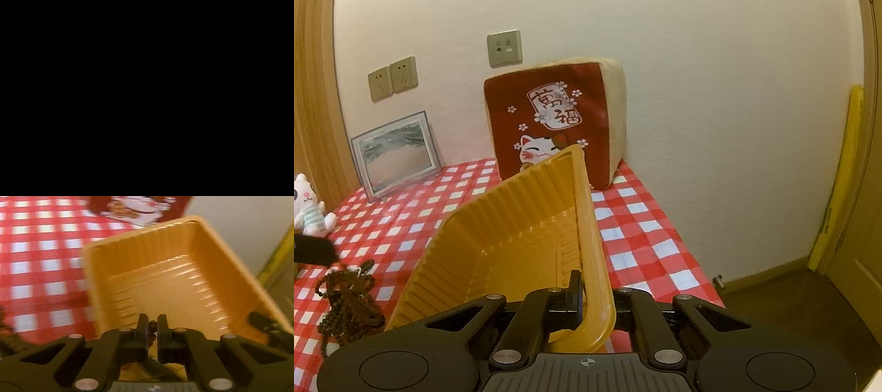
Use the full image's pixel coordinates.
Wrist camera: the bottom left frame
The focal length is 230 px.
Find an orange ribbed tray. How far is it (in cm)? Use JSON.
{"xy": [175, 265], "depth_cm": 40.5}
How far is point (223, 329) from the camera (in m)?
0.327
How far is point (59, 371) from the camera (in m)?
0.065
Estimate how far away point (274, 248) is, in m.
1.496
